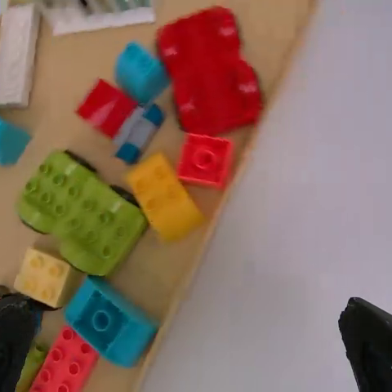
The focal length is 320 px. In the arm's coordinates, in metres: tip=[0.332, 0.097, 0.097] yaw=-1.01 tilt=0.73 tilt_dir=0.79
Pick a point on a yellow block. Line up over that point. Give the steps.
Yellow block: at (163, 196)
Spot straight below the gripper: (223, 295)
Gap right in the image: about -0.036 m
Gap up in the image: about 0.065 m
Image right, in the arm's axes = (cos(yaw), sin(yaw)) = (cos(-1.01), sin(-1.01)) = (0.532, -0.847)
Image up, in the arm's axes = (-sin(yaw), cos(yaw)) = (0.847, 0.532)
Move = gap right * image right + gap up * image up = -0.036 * (0.532, -0.847) + 0.065 * (0.847, 0.532) = (0.036, 0.065) m
Goal = tip + move = (0.332, 0.097) + (0.036, 0.065) = (0.368, 0.162) m
Length of the move = sqrt(0.036^2 + 0.065^2) = 0.074 m
Already lined up (within 0.02 m)? 0.074 >= 0.02, so no
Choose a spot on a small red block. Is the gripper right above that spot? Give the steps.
Small red block: at (206, 160)
Spot straight below the gripper: (223, 295)
Gap right in the image: about -0.006 m
Gap up in the image: about 0.088 m
Image right, in the arm's axes = (cos(yaw), sin(yaw)) = (cos(-1.01), sin(-1.01)) = (0.532, -0.847)
Image up, in the arm's axes = (-sin(yaw), cos(yaw)) = (0.847, 0.532)
Move = gap right * image right + gap up * image up = -0.006 * (0.532, -0.847) + 0.088 * (0.847, 0.532) = (0.071, 0.052) m
Goal = tip + move = (0.332, 0.097) + (0.071, 0.052) = (0.403, 0.149) m
Length of the move = sqrt(0.071^2 + 0.052^2) = 0.088 m
Lined up (within 0.02 m)? 0.088 >= 0.02, so no
